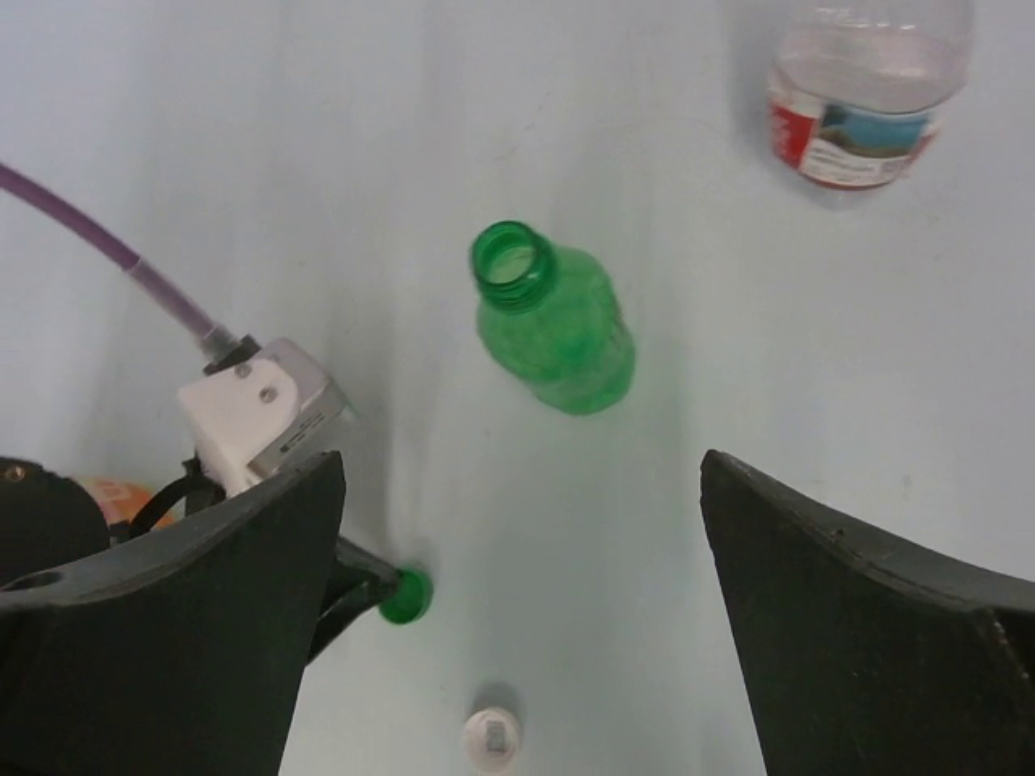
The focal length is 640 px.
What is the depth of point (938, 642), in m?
0.063
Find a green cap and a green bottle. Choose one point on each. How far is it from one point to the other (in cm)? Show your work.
Green cap: at (411, 602), depth ≈ 35.6 cm
Green bottle: at (552, 327), depth ≈ 24.1 cm
Gap in the image plane ≈ 16.1 cm
Depth gap = 35.6 − 24.1 = 11.5 cm
Total distance = √(gap in the image plane² + depth gap²) = √(16.1² + 11.5²) = 19.8 cm
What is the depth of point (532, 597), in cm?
34.4
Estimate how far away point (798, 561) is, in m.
0.096
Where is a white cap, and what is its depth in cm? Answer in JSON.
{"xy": [490, 731], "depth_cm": 33.3}
